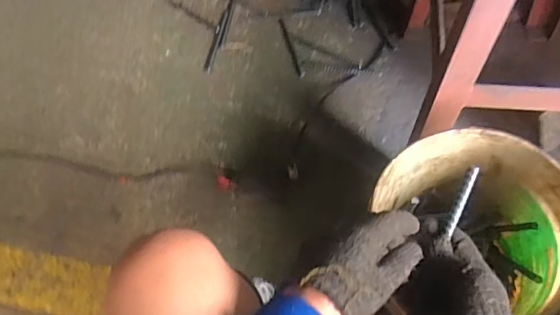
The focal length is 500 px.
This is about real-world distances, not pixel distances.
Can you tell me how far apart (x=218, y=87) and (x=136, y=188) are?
0.315 meters

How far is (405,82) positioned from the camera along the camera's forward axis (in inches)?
45.77

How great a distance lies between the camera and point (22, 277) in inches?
41.56

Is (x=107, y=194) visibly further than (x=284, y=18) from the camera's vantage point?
No

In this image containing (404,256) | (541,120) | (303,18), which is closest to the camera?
(404,256)

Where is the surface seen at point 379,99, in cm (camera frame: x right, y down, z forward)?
(23.2, -13.4, 116.4)

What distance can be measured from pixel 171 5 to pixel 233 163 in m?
0.554

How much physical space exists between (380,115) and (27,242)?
0.827m

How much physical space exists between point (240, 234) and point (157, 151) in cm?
29.4

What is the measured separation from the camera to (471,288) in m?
0.483

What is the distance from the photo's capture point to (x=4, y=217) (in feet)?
3.667

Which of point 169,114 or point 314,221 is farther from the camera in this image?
point 169,114

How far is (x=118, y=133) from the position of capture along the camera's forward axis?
119.6cm

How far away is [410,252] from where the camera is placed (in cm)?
48.3

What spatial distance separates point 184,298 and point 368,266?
6.67 inches

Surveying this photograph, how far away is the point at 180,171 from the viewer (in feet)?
3.718

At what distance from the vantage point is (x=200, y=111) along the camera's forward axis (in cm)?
120.8

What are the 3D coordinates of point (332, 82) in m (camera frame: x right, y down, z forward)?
(0.128, -0.181, 1.211)

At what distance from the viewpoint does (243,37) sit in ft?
4.255

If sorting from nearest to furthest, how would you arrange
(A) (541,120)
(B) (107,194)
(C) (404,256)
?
(C) (404,256) → (A) (541,120) → (B) (107,194)

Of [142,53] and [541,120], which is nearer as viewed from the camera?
[541,120]

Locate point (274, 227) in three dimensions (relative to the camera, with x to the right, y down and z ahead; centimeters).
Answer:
(-1.1, 14.6, 104.5)

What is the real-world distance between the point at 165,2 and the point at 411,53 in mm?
695
